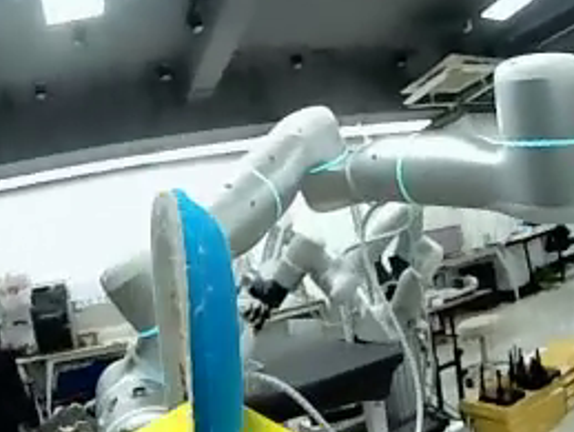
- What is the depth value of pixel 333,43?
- Its depth is about 497 cm.
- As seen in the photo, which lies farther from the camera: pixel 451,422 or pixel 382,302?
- The more distant is pixel 382,302.
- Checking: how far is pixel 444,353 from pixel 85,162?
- My estimate is 377 cm.
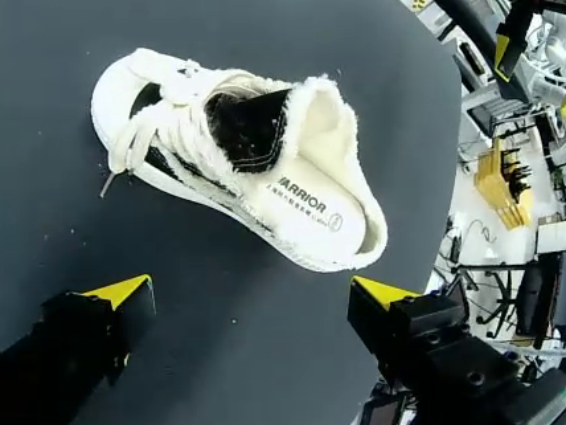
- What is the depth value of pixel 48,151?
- Its depth is about 16 cm.
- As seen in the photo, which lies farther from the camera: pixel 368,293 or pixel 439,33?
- The more distant is pixel 439,33.
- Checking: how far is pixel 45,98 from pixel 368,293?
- My estimate is 27 cm.
